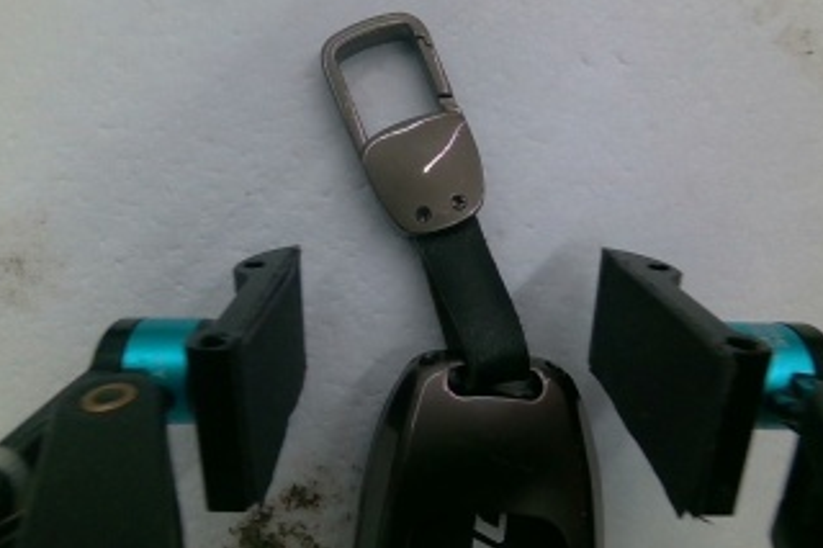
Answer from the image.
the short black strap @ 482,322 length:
0.028 metres
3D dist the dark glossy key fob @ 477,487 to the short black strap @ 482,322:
0.026 metres
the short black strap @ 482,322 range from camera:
0.094 metres
